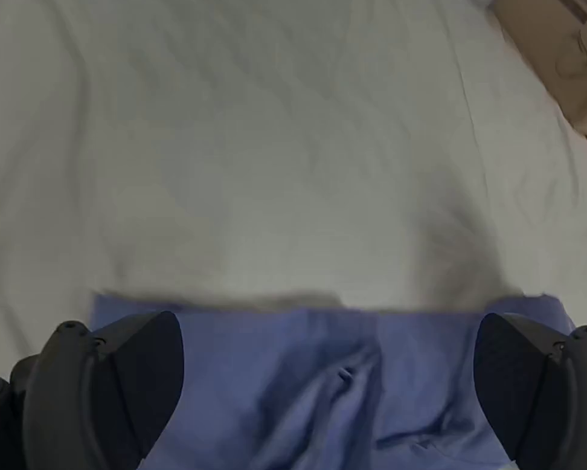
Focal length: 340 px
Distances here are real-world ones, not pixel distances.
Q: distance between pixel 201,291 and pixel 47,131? 199 millimetres.
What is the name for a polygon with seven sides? A heptagon
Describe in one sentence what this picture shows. Two black gripper fingers are positioned over a crumpled bluish-purple cloth lying on a pale, sheet-like surface, with part of a brown object in the top right corner.
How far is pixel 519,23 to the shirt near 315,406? 1116 millimetres.
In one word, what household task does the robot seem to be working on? Folding
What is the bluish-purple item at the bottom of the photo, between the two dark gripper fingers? It is a piece of soft, wrinkled cloth, possibly a garment.
